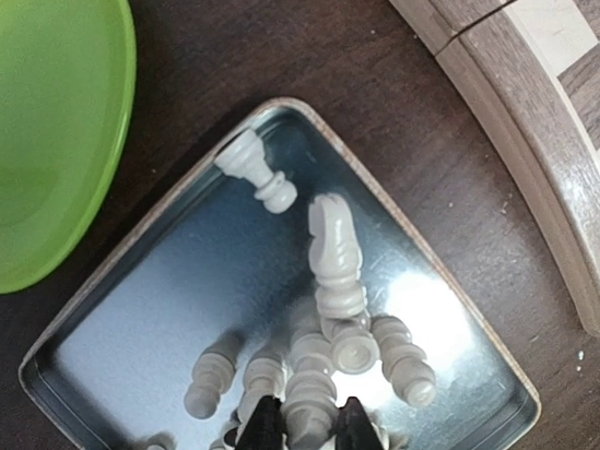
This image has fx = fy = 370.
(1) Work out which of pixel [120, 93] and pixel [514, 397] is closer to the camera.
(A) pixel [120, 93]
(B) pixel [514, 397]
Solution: A
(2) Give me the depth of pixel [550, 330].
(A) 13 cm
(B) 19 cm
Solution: A
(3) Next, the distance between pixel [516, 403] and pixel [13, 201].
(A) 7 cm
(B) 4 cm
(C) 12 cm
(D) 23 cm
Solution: D
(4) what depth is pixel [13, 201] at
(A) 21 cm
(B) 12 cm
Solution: B
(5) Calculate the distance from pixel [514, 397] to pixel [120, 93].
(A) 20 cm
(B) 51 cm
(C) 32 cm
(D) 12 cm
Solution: A
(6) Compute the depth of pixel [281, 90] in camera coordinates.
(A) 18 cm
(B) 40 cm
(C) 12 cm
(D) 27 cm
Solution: C
